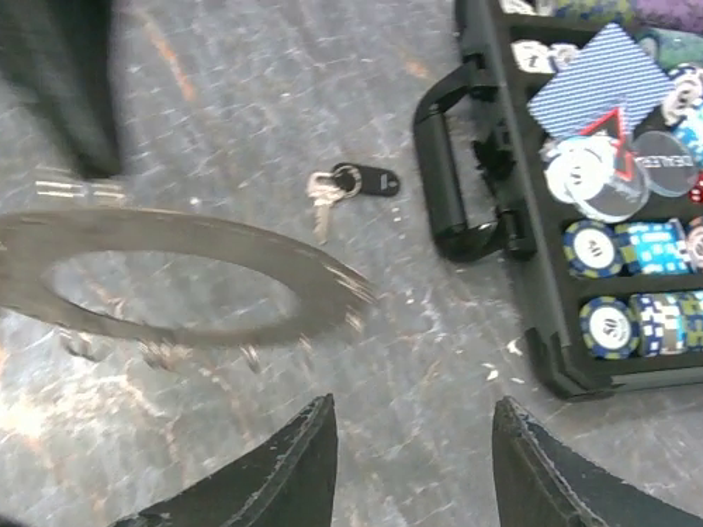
- Side offset from my fingertips to the black case @ [525, 232]? Use centimetres. Just the number. Positive means right.
= 6.6
- fingertips—the dark key @ [359, 179] distance? Use centimetres. Just the number.
= 29.5
- Distance from the jaw tips to the black case @ [525, 232] along the approach axis? Use centimetres. Just the number.
= 20.6
